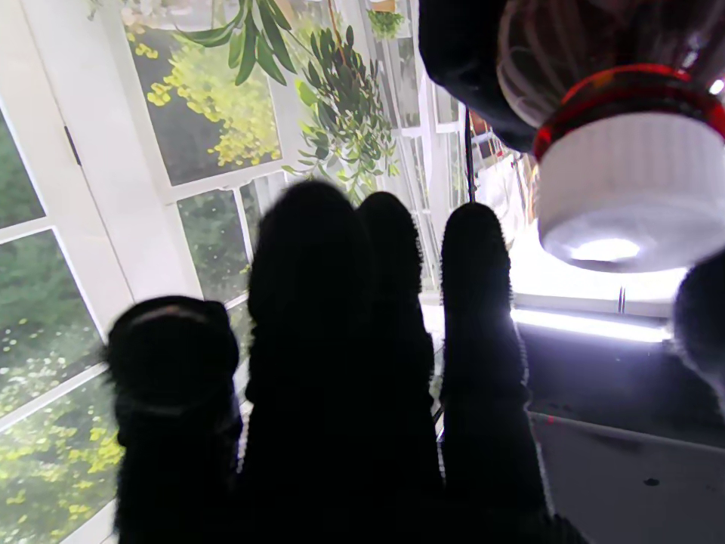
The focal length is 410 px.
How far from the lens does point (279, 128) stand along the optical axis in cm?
63.2

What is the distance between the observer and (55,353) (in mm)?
431

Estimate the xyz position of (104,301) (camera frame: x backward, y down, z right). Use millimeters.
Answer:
(-463, 34, -293)

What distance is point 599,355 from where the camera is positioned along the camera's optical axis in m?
2.500

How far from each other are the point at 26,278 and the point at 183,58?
299 millimetres

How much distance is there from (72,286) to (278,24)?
0.453 m

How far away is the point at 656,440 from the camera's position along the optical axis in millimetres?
2033

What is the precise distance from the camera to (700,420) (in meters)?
2.075

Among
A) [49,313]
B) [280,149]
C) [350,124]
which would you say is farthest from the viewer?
[350,124]

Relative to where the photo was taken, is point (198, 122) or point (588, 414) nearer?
point (198, 122)

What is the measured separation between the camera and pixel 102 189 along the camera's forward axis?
0.440 meters

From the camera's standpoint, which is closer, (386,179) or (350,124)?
(350,124)

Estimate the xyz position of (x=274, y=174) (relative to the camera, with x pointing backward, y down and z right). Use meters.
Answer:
(-0.636, -0.151, -0.136)

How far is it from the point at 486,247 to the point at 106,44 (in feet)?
1.587

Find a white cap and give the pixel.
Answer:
(630, 188)

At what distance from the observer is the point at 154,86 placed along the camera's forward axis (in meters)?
0.464

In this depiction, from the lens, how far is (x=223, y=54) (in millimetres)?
528

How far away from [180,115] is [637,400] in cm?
258.9
